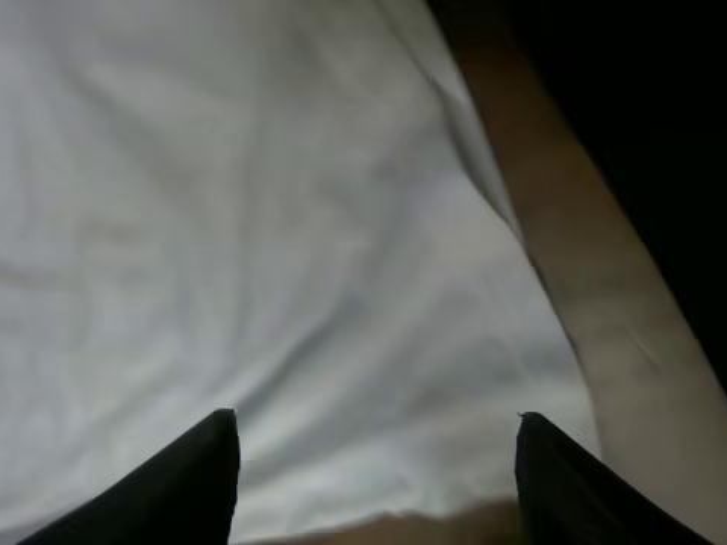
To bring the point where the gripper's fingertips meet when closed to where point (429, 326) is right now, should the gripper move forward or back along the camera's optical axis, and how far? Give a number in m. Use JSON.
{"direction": "forward", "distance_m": 0.084}

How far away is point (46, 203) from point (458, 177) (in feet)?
0.534

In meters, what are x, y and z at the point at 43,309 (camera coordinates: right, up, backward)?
(-0.144, -0.017, -0.224)

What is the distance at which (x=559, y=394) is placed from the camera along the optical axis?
0.177m

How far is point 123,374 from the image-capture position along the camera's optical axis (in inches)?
8.98

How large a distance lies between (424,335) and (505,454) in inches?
2.44

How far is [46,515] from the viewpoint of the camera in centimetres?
29.4

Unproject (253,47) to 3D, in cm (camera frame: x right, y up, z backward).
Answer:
(-3.4, 7.0, -15.4)

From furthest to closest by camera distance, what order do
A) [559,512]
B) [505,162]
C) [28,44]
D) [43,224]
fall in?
[43,224] → [28,44] → [505,162] → [559,512]

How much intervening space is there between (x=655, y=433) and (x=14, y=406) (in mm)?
299

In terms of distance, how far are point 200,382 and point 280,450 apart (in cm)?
4.7

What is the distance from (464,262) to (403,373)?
5.2 centimetres

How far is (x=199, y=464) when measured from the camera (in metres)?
0.075

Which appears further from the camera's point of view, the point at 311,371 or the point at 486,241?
the point at 311,371

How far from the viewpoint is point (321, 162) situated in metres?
0.163

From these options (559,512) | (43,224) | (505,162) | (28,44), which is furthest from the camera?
(43,224)

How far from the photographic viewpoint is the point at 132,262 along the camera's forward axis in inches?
7.88

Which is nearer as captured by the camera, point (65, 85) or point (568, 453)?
point (568, 453)

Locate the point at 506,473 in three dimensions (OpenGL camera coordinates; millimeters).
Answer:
(58, -82, -198)

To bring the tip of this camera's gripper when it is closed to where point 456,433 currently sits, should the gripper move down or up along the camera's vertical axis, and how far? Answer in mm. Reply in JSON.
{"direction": "down", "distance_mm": 30}

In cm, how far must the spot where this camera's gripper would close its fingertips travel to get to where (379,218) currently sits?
8.9

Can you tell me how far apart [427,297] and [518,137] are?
62 mm

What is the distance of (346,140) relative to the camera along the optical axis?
158 mm

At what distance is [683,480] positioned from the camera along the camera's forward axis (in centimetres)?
18.0

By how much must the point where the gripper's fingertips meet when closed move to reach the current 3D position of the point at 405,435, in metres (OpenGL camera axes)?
(0.015, -0.033, -0.108)

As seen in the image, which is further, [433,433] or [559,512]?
[433,433]

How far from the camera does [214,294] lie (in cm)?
19.7
